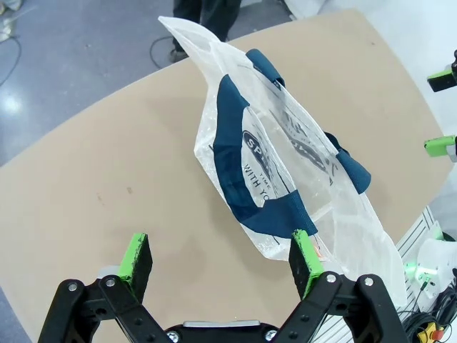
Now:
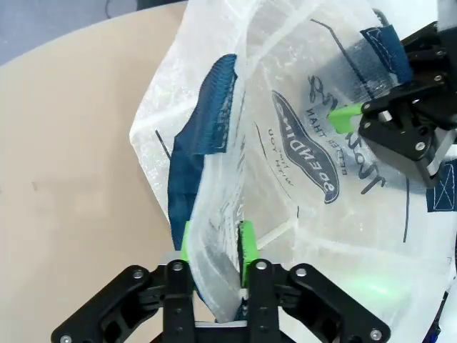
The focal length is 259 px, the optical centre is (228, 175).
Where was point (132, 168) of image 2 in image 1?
[203, 171]
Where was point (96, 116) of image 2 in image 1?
[172, 137]
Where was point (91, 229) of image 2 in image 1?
[174, 218]
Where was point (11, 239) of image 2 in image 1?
[108, 231]
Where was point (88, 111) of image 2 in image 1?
[166, 133]
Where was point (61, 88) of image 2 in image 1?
[143, 119]
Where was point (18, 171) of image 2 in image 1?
[115, 180]
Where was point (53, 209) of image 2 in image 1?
[144, 205]
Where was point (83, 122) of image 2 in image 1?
[163, 142]
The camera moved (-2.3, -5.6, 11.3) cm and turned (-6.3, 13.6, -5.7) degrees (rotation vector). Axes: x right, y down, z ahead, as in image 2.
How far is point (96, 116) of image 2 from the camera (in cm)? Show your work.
Match in image 1: (172, 137)
Lens distortion: too large to triangulate
Depth by eye ≈ 30.6 cm
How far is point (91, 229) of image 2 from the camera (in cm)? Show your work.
Match in image 1: (174, 218)
Lens distortion: too large to triangulate
Depth by eye ≈ 29.6 cm
